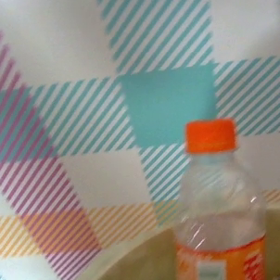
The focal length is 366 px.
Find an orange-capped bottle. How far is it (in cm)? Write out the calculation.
Location: (218, 245)
Edges: (175, 238), (264, 238)
Apparent span = 264 - 175 = 89 px
True span ≈ 5.3 cm
Distance from the camera = focal length × true span / apparent span = 366 × 5.3 / 89 = 21.8 cm
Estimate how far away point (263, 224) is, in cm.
22.1
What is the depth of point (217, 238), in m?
0.204
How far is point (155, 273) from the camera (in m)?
0.259
